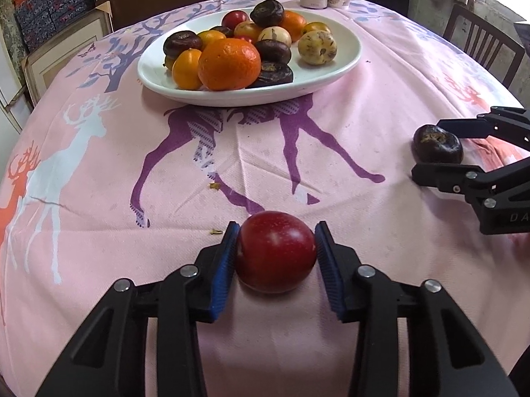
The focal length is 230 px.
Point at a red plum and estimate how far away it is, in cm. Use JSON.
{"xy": [276, 251], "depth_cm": 9.3}
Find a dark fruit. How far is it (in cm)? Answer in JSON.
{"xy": [438, 145], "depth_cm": 14.3}
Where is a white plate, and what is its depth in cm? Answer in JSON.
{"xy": [250, 101], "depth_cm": 16.5}
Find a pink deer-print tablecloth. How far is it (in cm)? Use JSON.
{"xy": [317, 158], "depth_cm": 16.0}
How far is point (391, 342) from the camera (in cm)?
4.2
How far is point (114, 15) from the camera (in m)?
0.718
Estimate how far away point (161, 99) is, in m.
0.205
